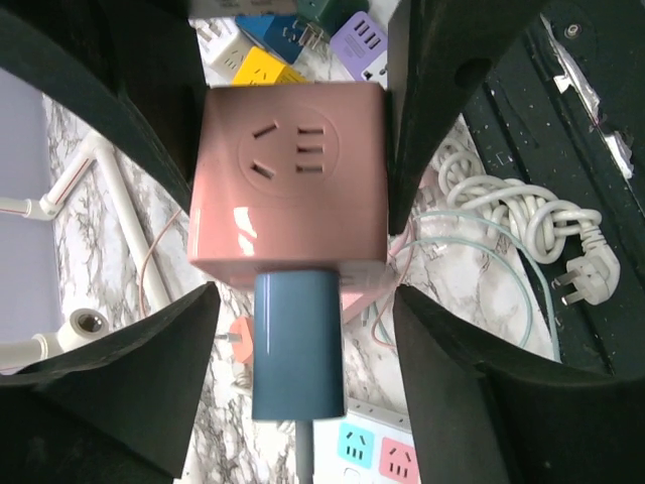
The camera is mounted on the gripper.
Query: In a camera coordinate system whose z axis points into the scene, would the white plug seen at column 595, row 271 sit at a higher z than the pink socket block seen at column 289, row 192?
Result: yes
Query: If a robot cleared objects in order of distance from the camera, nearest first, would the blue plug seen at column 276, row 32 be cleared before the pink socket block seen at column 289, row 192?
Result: no
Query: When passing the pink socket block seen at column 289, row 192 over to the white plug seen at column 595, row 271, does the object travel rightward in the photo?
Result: yes
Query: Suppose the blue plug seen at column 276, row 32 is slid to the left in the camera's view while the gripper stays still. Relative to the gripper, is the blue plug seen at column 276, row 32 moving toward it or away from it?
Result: away from it
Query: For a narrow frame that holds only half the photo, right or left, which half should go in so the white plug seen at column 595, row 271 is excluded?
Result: left
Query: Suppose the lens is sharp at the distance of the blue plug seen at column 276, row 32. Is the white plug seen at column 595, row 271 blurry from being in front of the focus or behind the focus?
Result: in front of the focus
